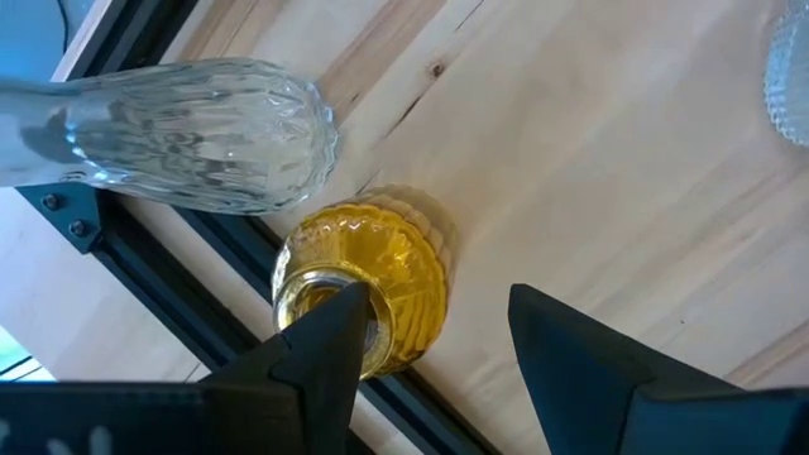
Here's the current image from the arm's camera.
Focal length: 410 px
**Question:** State whether the small amber vase located at (377, 239) appears left or right of the gripper.
**Answer:** left

**Question:** To aim at the small amber vase located at (377, 239), must I shift up or down in what my camera sees?
**Answer:** up

